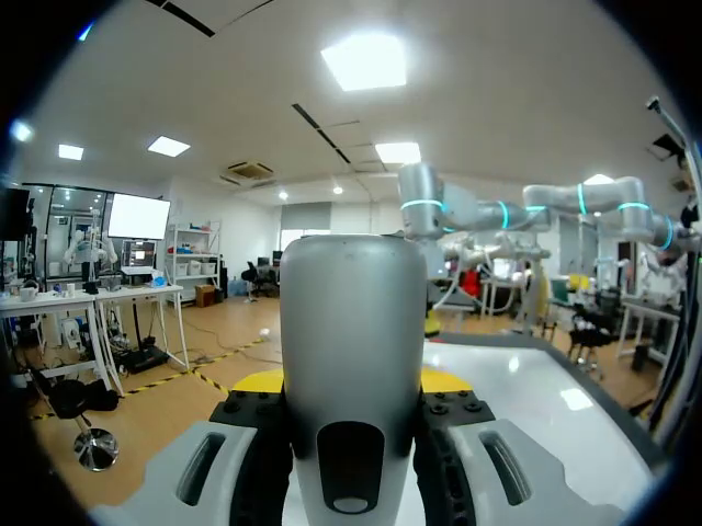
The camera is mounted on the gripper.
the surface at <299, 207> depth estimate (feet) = 18.2
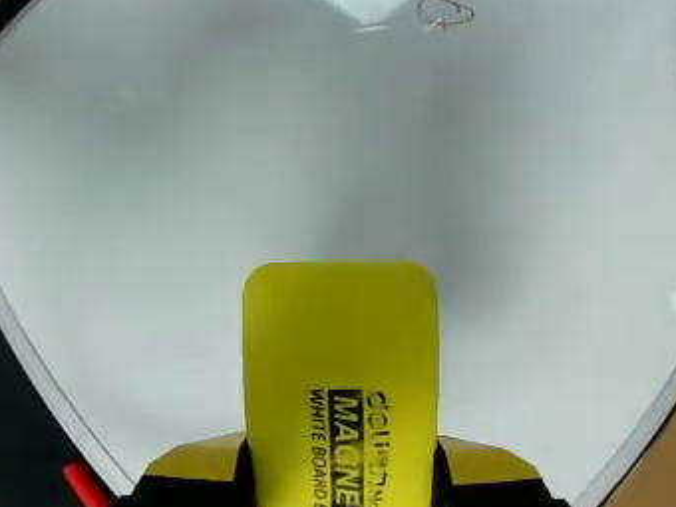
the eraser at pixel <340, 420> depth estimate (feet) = 0.3
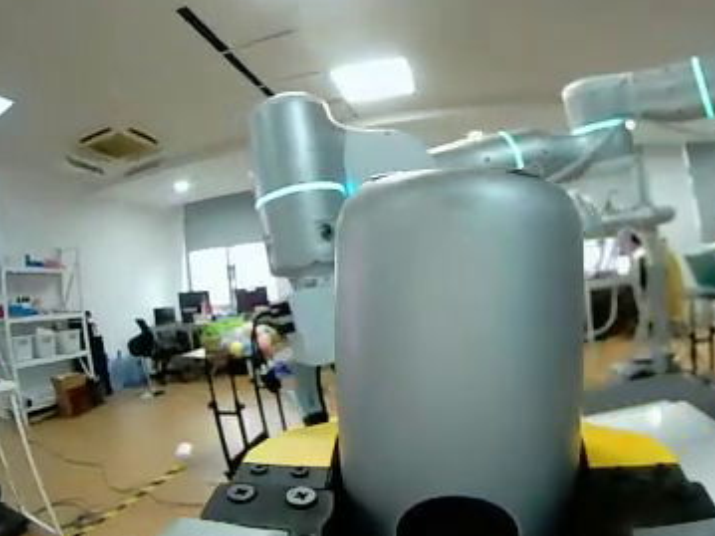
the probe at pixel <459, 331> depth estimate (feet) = 0.2
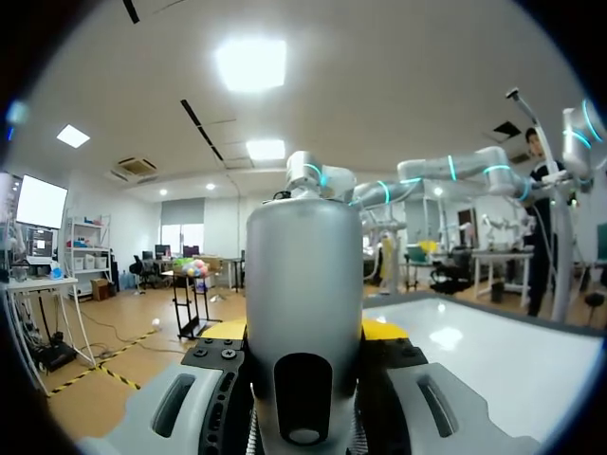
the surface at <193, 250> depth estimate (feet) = 15.0
